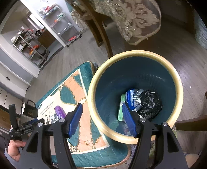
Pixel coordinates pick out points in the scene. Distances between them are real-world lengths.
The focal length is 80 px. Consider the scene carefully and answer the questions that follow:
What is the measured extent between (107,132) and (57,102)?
283 millimetres

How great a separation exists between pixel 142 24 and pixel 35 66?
8.203ft

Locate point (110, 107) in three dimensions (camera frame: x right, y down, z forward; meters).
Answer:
(0.031, 0.085, 0.300)

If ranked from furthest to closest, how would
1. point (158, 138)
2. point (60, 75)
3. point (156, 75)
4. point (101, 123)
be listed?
point (60, 75), point (156, 75), point (101, 123), point (158, 138)

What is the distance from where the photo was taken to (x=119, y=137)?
13.9 cm

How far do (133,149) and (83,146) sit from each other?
0.17 metres

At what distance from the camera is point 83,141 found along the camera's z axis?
0.641 feet

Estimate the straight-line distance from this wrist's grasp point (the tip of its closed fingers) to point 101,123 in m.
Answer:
0.07

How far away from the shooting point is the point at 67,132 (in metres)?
0.06

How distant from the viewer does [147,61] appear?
0.22 m

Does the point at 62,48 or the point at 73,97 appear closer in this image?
the point at 73,97

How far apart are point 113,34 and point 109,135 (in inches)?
39.33

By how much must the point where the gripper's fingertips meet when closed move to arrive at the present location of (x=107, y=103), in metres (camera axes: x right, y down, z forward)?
(0.017, 0.030, 0.154)

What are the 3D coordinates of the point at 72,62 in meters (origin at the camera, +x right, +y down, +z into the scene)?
(-0.369, -0.282, 0.905)

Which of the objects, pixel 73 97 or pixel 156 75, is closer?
pixel 156 75

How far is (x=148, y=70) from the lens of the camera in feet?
0.82

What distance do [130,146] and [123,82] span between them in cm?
25.7

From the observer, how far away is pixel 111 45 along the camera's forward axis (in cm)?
73.4

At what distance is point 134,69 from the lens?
0.27m

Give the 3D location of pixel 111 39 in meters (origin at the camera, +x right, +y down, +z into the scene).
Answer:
(0.104, -0.522, 0.793)

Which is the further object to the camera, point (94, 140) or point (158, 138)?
point (94, 140)

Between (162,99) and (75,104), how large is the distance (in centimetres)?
32.4

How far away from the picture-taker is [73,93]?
0.30m

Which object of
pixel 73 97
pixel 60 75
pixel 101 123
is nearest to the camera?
pixel 101 123

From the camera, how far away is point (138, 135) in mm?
61

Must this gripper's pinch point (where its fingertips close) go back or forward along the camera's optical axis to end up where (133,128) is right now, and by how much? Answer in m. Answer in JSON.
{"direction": "back", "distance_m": 0.061}

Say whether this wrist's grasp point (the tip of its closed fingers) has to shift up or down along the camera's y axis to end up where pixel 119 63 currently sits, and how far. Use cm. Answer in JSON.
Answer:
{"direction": "up", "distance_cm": 10.9}
